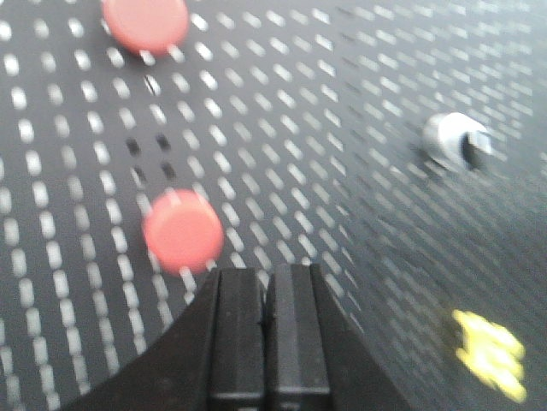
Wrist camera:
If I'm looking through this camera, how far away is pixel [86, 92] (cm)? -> around 21.5 centimeters
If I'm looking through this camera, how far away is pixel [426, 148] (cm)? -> around 31.2 centimeters
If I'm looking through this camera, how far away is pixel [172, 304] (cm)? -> around 24.0 centimeters
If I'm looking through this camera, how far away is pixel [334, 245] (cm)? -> around 28.5 centimeters
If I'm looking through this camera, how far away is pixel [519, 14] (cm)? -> around 35.2 centimeters
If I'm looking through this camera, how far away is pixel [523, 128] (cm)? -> around 36.3 centimeters
